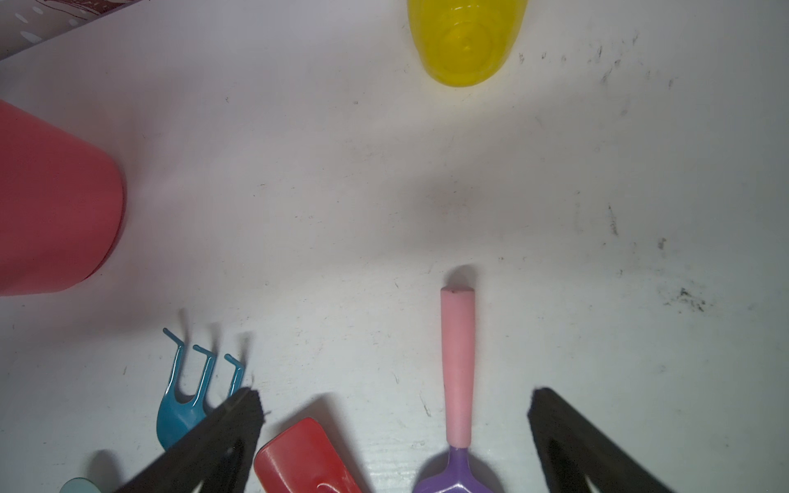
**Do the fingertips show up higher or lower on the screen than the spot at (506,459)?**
higher

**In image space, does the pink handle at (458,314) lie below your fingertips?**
no

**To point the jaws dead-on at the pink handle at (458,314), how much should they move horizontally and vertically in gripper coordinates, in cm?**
right: 4.4 cm, down: 4.2 cm

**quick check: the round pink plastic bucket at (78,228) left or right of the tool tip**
left

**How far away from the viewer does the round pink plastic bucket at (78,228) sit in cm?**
26.4 cm

